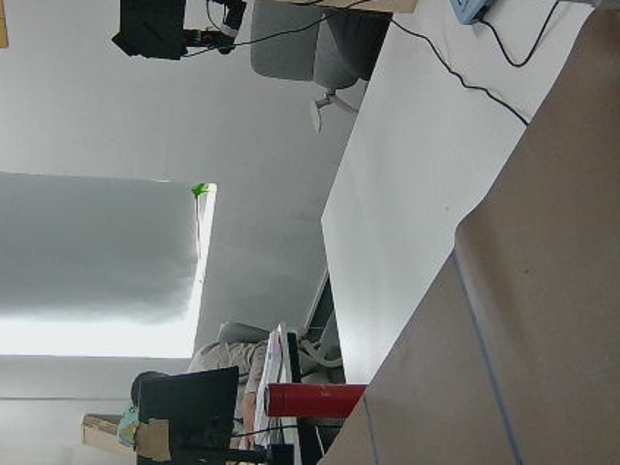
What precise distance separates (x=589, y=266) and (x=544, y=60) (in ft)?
1.179

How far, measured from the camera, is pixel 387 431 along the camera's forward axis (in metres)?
1.050

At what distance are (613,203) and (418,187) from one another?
659mm

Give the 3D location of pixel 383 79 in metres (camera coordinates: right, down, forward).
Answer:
(0.153, -0.321, 1.423)

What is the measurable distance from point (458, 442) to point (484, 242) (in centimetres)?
24.2

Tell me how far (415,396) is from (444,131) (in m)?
0.438

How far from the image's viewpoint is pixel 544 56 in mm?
859

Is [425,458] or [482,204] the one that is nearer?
[482,204]

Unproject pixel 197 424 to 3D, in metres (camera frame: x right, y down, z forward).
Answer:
(-0.372, 0.631, 2.248)

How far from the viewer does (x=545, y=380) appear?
2.161 feet

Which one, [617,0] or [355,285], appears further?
[355,285]

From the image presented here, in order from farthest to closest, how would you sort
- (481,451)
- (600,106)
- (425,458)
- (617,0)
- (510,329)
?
1. (425,458)
2. (481,451)
3. (510,329)
4. (600,106)
5. (617,0)

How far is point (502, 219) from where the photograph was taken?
2.425 ft

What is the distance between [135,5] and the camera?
1196 millimetres

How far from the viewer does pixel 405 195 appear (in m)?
1.286

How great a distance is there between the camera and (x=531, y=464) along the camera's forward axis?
2.222ft

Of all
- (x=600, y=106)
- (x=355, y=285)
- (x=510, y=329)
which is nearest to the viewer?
(x=600, y=106)

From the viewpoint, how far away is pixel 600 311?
0.584 meters

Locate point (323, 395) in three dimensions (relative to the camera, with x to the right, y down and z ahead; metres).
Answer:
(0.024, 0.316, 1.346)

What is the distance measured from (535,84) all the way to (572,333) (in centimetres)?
38.1

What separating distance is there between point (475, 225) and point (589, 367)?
23.2 cm

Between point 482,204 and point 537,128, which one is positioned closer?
point 537,128

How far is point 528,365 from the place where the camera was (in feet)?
2.251
